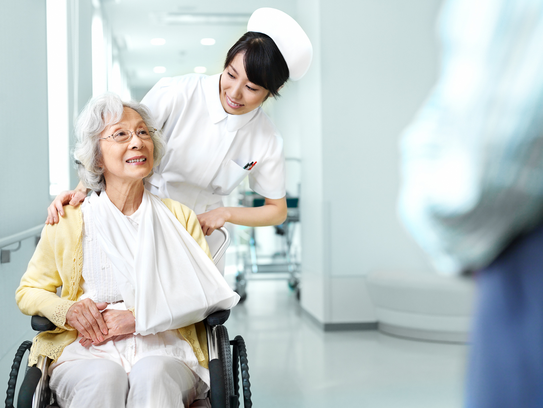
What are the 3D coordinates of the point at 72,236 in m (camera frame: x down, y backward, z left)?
(0.10, -1.42, 0.59)

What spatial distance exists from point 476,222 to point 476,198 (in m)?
0.03

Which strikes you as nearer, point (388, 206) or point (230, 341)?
point (230, 341)

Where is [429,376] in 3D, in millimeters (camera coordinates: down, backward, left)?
(989, -2750, -908)

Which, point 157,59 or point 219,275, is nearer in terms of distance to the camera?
point 219,275

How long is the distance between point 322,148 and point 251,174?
1.79 meters

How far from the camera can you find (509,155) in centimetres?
41

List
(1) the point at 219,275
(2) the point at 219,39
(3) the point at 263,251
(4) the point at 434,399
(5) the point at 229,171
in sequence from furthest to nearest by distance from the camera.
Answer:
(3) the point at 263,251, (2) the point at 219,39, (4) the point at 434,399, (5) the point at 229,171, (1) the point at 219,275

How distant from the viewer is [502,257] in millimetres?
458

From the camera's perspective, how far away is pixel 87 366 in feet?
4.13

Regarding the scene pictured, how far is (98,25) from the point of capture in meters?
4.76

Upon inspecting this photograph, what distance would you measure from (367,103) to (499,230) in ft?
11.1

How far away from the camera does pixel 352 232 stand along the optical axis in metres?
3.69

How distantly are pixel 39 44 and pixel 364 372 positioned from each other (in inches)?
113

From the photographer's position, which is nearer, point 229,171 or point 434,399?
point 229,171

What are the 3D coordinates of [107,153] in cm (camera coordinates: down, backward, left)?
(-16, -150, 51)

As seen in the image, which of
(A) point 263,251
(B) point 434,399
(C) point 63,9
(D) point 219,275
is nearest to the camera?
(D) point 219,275

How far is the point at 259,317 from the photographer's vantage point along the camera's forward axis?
164 inches

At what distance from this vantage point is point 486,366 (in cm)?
46

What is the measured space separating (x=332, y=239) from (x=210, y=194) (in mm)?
1942

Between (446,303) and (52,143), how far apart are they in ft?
10.5

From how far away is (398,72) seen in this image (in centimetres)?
366

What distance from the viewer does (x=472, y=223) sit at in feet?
1.43
